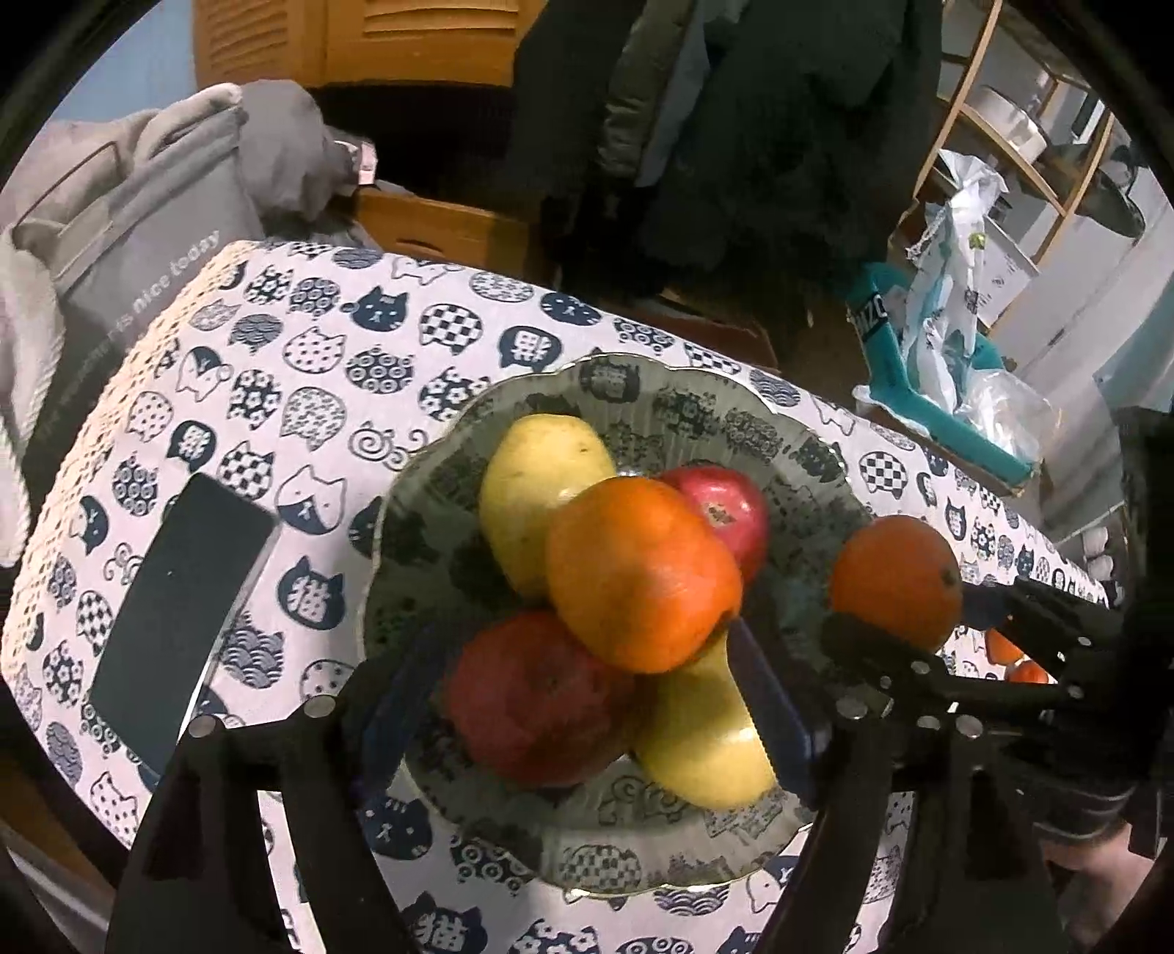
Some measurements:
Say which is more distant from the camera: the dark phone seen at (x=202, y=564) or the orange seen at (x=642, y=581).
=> I think the dark phone.
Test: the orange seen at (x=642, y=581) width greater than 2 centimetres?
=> Yep
